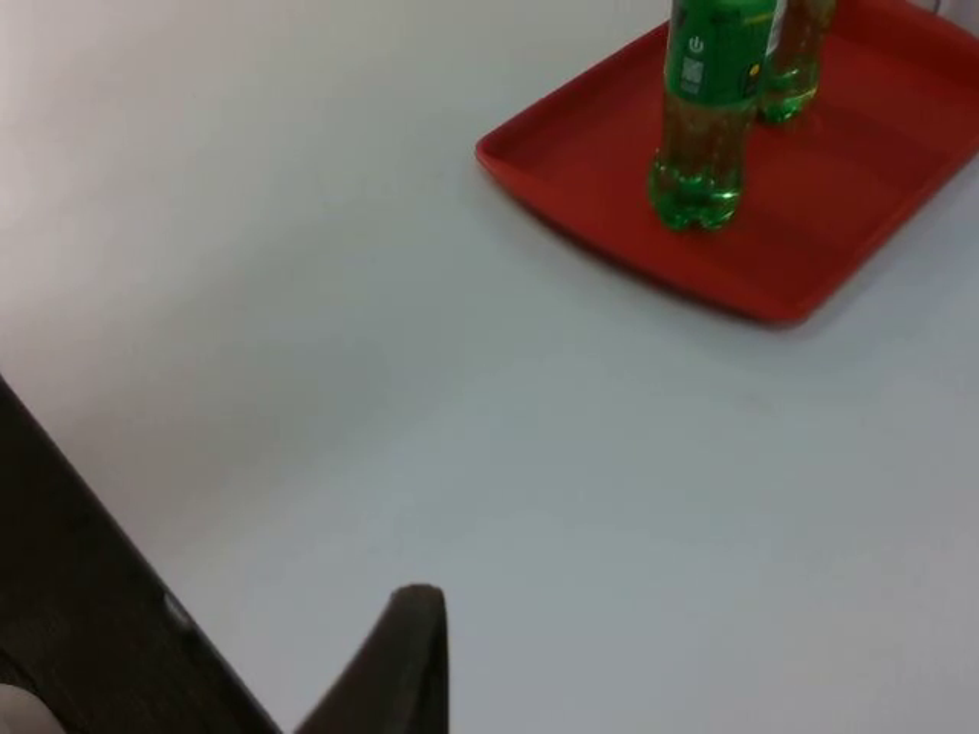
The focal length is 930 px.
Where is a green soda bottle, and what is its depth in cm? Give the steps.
Location: (722, 38)
Edges: (665, 105), (752, 118)
Apparent size = √((752 − 665)² + (118 − 105)²) = 88 px
Actual size ≈ 5.1 cm
Distance from the camera = focal length × actual size / apparent size = 930 × 5.1 / 88 = 53.9 cm
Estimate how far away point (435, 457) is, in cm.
49.0
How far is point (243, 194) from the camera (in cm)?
64.0
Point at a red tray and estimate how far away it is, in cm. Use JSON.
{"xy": [837, 179], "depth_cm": 63.4}
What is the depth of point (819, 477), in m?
0.477
